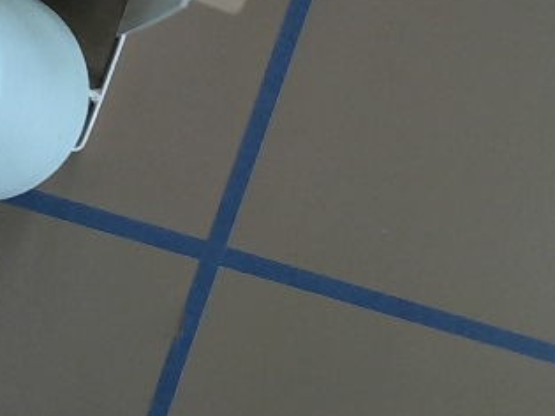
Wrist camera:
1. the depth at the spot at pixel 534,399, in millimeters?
It's about 455mm away.
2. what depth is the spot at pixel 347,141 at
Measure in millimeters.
The depth is 400mm.
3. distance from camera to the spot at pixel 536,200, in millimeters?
It's about 435mm away.
